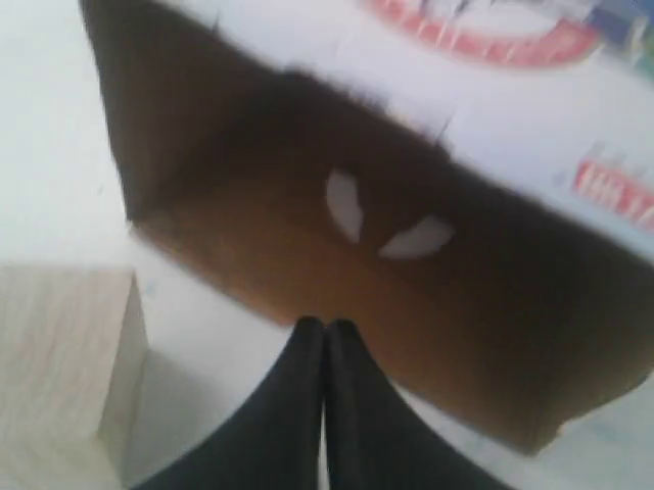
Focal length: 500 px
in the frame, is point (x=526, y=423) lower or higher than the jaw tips lower
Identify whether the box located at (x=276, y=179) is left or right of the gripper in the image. left
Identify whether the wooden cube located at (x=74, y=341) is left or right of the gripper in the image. left
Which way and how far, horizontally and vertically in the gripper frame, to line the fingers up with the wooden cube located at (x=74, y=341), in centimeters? 8.5 cm left, 2.6 cm down
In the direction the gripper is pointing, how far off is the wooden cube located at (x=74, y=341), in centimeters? about 4.8 cm
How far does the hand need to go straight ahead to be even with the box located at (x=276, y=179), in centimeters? about 20.7 cm
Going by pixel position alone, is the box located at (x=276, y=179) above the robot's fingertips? yes
